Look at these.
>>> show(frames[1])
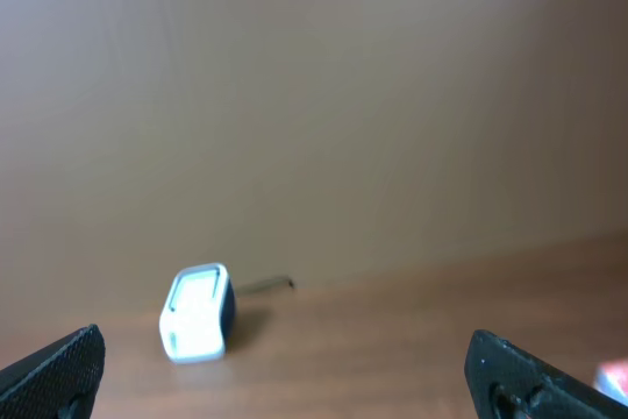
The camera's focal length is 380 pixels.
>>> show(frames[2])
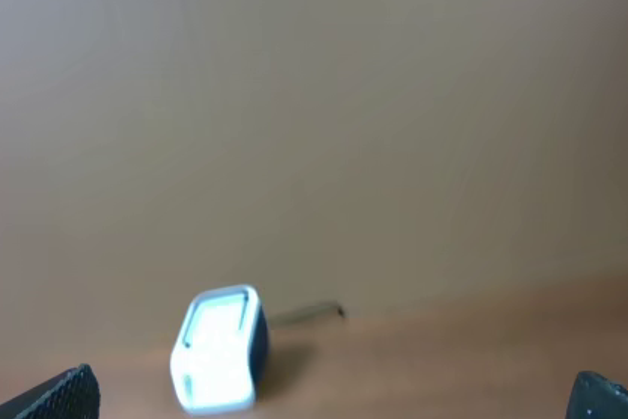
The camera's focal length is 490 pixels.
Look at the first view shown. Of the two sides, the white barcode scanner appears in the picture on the left.
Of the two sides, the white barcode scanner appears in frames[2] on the left.
